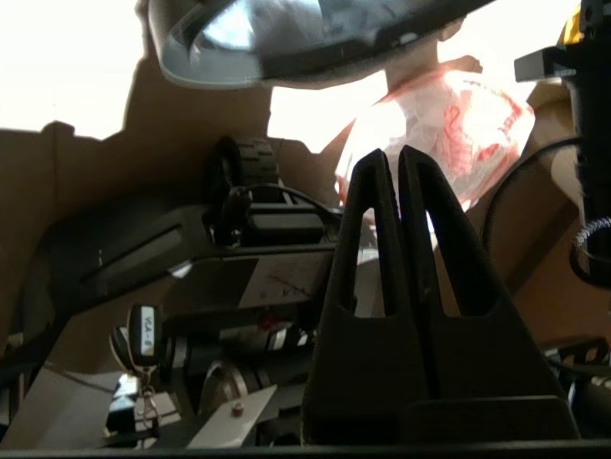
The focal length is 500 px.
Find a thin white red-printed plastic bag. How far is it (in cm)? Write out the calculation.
Position in the image: (450, 114)
Edges: (349, 133), (526, 143)
Span in the image = √((526 - 349)² + (143 - 133)²) = 177 px
Real span ≈ 26.7 cm
Depth = focal length × real span / span in the image = 500 × 26.7 / 177 = 75.4 cm
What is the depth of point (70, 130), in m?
0.617
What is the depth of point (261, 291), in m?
0.570
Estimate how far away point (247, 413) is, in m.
0.403
